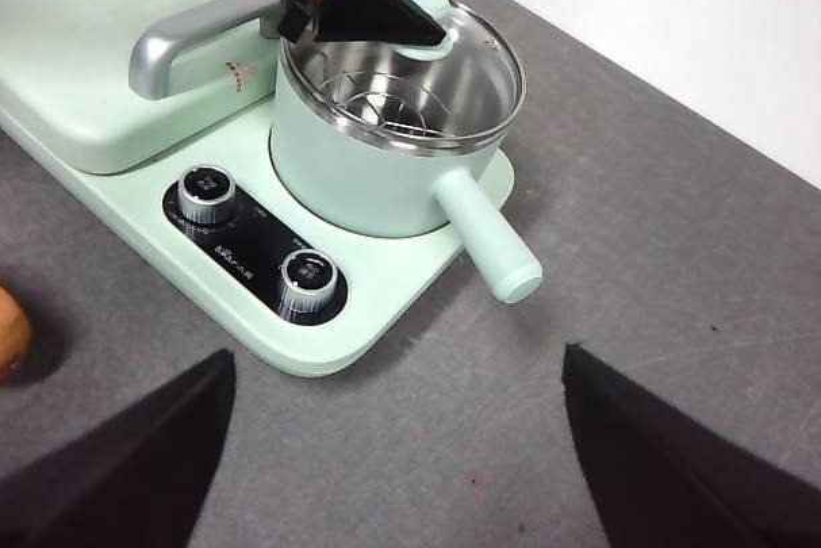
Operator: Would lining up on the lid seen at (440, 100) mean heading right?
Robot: yes
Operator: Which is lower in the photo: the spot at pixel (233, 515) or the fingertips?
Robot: the spot at pixel (233, 515)
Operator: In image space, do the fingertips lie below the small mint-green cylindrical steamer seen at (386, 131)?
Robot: yes
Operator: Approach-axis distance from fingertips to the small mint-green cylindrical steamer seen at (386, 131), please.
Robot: 226 mm
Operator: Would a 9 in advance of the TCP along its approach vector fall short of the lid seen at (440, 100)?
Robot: yes
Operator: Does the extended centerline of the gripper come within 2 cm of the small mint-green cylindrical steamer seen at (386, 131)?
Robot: yes
